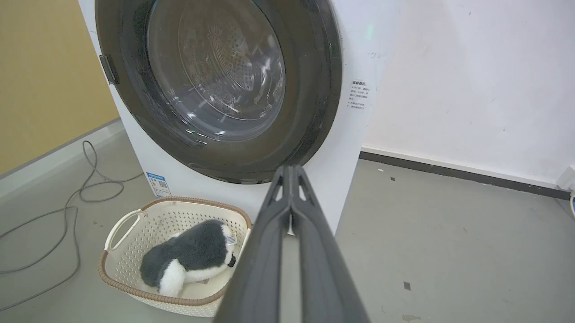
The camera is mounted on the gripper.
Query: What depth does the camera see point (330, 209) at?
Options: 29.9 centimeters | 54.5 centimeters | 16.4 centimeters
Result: 54.5 centimeters
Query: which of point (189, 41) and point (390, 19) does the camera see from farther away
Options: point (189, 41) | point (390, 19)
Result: point (189, 41)
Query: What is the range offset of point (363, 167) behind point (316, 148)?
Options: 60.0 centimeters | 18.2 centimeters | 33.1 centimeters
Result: 60.0 centimeters
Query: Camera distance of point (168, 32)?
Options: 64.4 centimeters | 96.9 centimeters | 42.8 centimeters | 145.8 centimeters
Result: 42.8 centimeters
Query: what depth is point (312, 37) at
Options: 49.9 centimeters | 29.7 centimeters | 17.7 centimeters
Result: 29.7 centimeters
